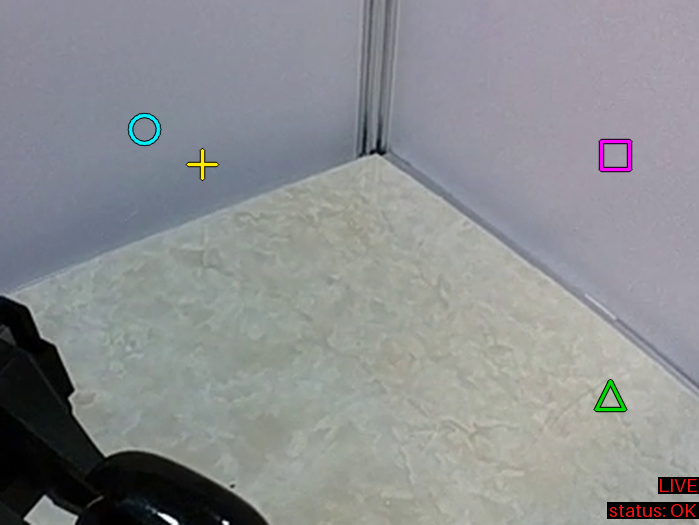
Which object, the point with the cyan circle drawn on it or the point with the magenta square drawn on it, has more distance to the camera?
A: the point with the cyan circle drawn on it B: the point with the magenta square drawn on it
A
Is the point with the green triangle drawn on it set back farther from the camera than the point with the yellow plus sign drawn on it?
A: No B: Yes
A
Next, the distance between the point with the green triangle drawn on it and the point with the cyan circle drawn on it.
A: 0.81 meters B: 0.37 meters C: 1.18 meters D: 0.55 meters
D
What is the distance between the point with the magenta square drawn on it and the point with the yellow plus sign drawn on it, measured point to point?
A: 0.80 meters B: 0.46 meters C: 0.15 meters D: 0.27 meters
B
